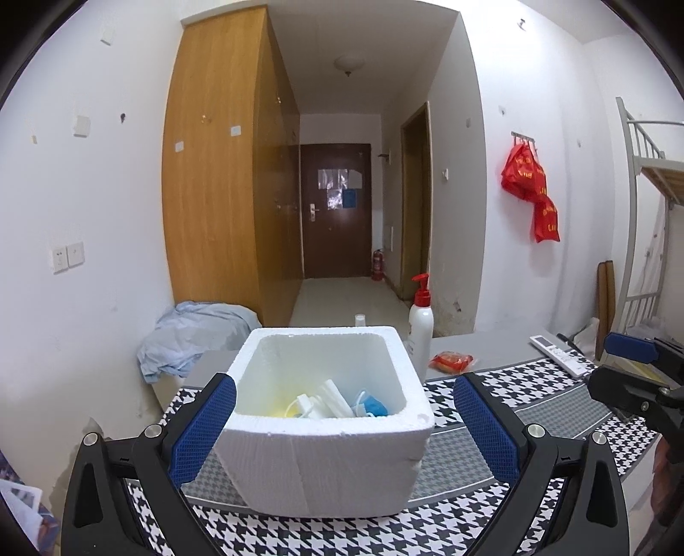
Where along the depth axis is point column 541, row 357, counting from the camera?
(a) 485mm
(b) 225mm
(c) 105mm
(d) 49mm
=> (a)
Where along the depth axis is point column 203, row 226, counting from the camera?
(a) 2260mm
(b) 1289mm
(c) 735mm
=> (b)
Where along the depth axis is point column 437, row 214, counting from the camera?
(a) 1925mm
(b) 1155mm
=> (a)
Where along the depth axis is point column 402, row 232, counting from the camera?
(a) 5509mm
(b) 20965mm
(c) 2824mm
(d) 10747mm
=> (c)
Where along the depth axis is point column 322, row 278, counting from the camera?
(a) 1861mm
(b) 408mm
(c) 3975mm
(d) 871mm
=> (c)
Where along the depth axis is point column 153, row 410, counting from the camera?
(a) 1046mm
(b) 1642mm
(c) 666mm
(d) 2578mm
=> (a)
